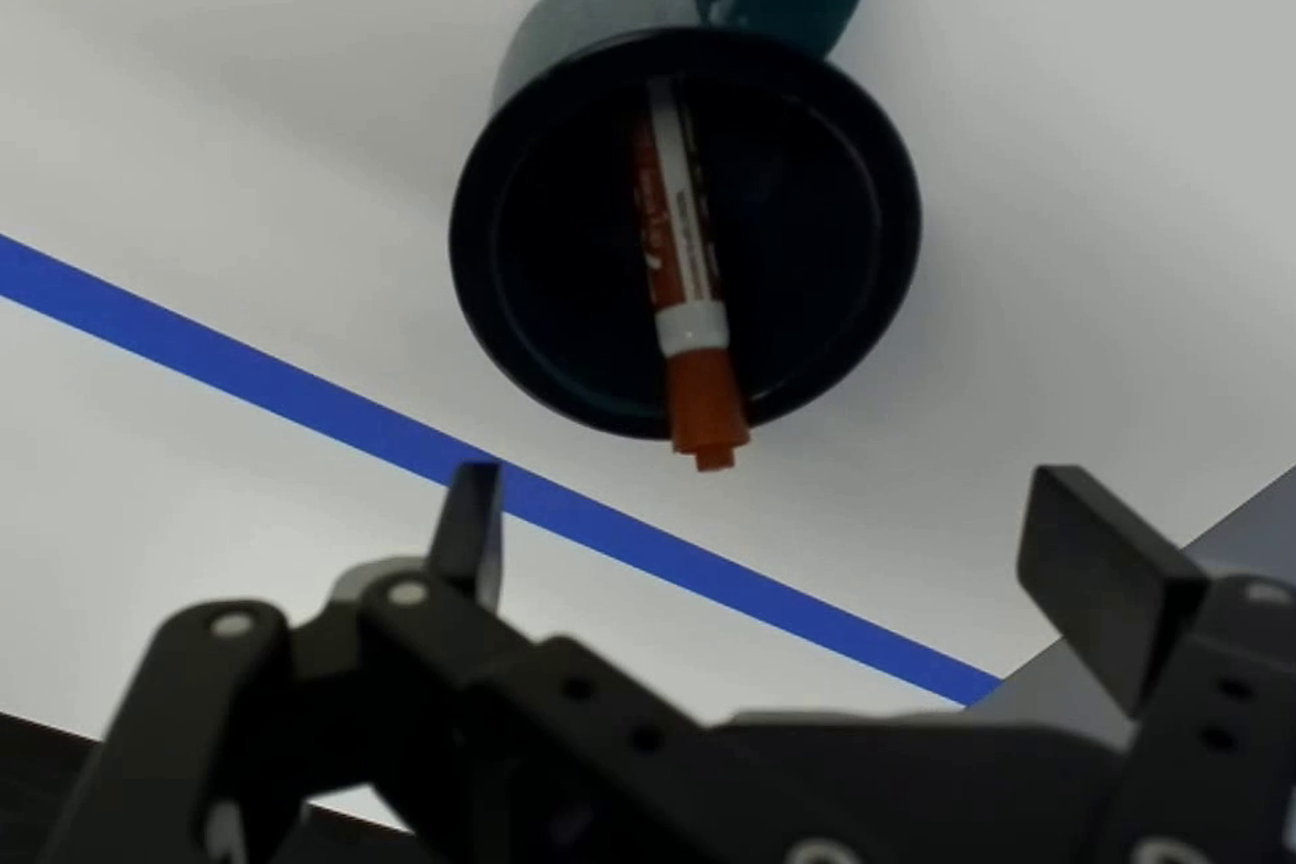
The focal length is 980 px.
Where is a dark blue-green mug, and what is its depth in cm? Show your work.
Location: (719, 15)
Edge pixels: (454, 203), (902, 143)
Size in pixels = √((902 − 454)² + (203 − 143)²) = 452 px
Actual size ≈ 9.3 cm
Depth = focal length × actual size ÷ size in pixels = 980 × 9.3 ÷ 452 = 20.2 cm
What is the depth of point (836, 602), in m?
0.43
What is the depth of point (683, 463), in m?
0.38
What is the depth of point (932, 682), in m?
0.46
